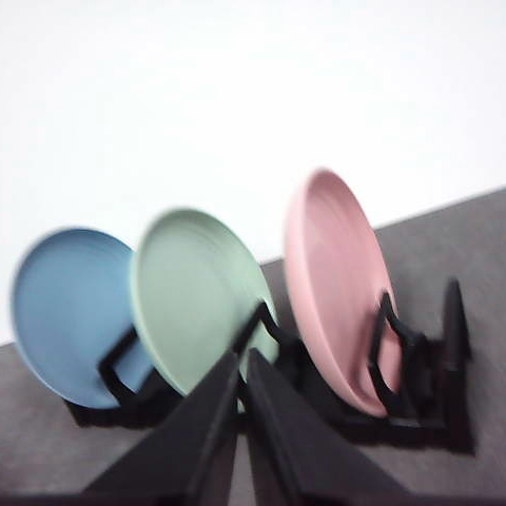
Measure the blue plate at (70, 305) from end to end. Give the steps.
Actual size ≈ 18.3 cm
Endpoints: (57, 393), (86, 230)
Size in the image = sqrt((86 - 57)^2 + (393 - 230)^2) = 166 px
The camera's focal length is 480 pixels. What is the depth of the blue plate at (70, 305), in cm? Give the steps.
Distance from the camera = focal length * actual size / size in the image = 480 * 18.3 / 166 = 52.9 cm
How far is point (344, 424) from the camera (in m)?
0.385
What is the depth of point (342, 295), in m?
0.437
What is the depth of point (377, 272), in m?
0.475
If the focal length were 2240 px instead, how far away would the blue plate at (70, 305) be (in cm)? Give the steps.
Distance from the camera = focal length * actual size / size in the image = 2240 * 18.3 / 166 = 246.9 cm
